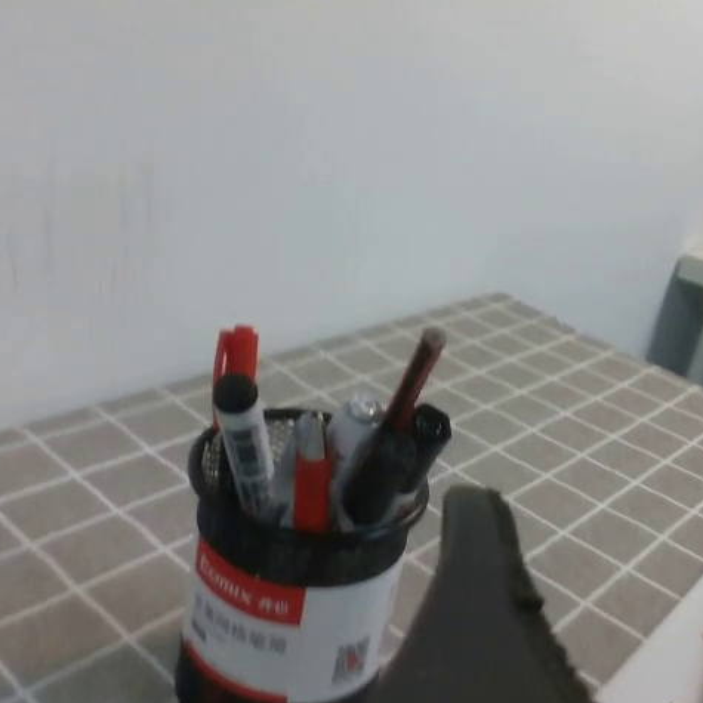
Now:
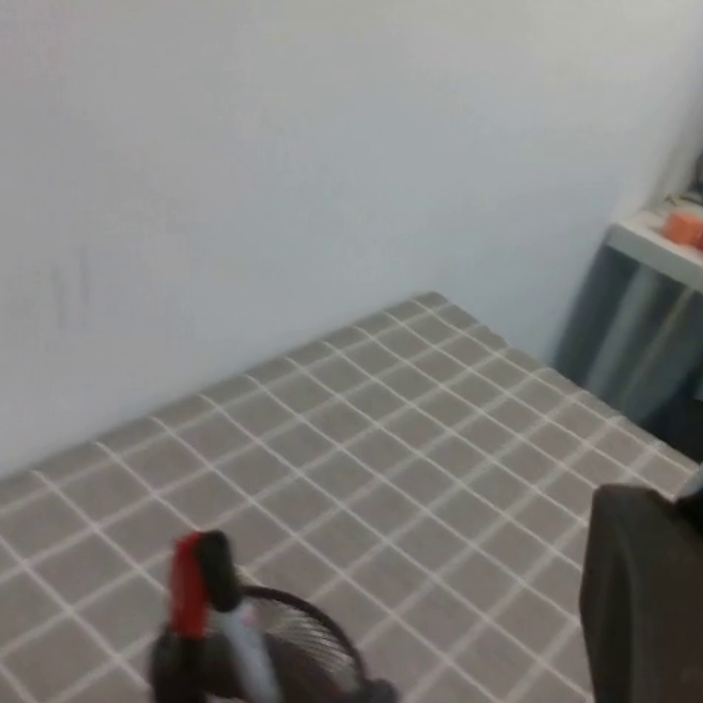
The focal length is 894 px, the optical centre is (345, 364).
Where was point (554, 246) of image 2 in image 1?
[620, 264]
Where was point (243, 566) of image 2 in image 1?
hidden
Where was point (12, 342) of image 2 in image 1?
[70, 258]
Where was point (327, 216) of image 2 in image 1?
[380, 181]
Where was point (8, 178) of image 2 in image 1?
[63, 74]
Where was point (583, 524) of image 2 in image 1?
[673, 466]
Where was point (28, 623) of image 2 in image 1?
[83, 519]
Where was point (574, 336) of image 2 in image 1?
hidden
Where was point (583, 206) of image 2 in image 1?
[647, 224]
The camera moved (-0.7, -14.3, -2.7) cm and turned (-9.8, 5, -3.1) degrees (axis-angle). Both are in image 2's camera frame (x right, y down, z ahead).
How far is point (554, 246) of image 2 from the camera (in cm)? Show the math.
In image 1: (620, 264)
Lens distortion: small
Without the rotation = (620, 264) rotated by (9.8, -5, 3.1) degrees = (553, 122)
Disparity in y = 122 − 246 = -124 px
Pixels from centre = 122 − 364 = -242 px
Depth = (focal length × move down − pixels from centre × move ahead) ÷ disparity = (894 × (-14.3) − (-242) × (-2.7)) ÷ (-124) = (-12784.2 − 653.4) ÷ (-124) = -13437.6 ÷ (-124) = 108.4 cm
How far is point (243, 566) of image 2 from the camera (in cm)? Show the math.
In image 1: hidden, so can't triangulate
Estimated depth ≈ 53.6 cm
